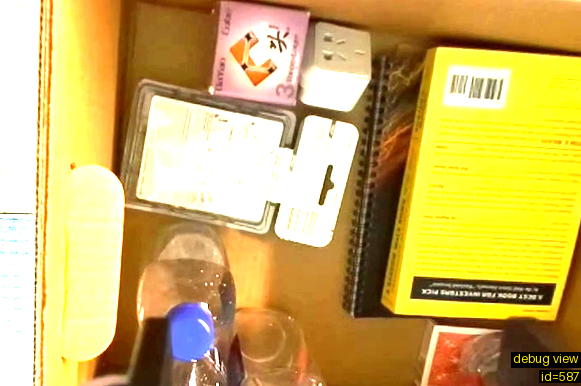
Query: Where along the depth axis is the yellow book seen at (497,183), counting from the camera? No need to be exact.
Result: 470 mm
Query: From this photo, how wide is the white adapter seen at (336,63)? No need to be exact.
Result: 49 mm
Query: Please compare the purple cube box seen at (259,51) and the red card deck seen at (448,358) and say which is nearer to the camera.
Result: The purple cube box
